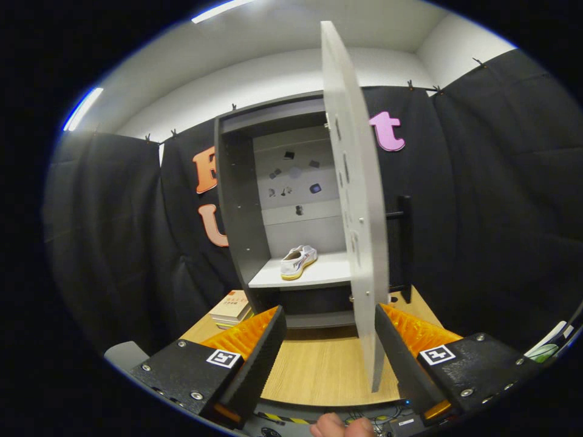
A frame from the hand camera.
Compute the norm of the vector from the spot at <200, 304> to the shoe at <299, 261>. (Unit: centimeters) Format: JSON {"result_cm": 96.0}
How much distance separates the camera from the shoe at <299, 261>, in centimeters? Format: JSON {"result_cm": 59.5}
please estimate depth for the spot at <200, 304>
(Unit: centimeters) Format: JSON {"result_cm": 110.9}
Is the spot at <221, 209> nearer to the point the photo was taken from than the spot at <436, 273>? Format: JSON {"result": true}
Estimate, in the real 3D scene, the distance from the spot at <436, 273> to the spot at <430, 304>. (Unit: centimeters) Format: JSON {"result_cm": 24.7}
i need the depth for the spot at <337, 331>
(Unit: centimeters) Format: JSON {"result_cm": 61.8}
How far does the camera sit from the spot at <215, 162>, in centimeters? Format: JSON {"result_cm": 53.2}
